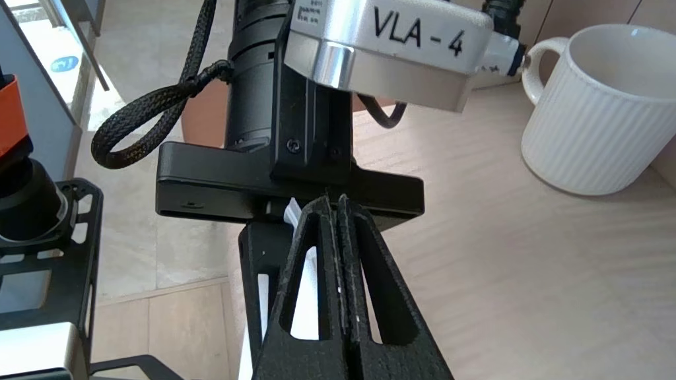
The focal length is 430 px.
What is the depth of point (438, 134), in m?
0.394
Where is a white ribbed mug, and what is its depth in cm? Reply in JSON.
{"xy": [605, 111], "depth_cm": 28.2}
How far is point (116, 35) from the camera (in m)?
2.152
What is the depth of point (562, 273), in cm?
30.2
